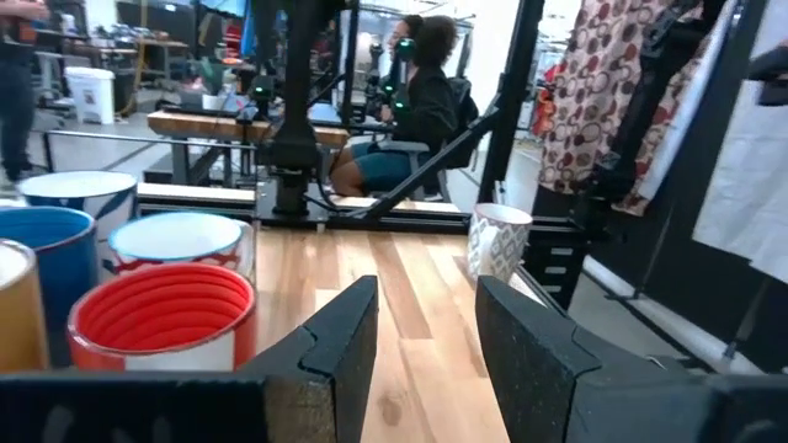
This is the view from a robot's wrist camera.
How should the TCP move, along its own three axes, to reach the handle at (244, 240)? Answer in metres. left: 0.128 metres, then down: 0.061 metres, then forward: 0.188 metres
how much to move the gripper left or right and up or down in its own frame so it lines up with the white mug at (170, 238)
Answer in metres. left: 0.170 metres, then down: 0.049 metres
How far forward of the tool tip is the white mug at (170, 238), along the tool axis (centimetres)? 16.2 centimetres
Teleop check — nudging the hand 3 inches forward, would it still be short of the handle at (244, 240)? yes
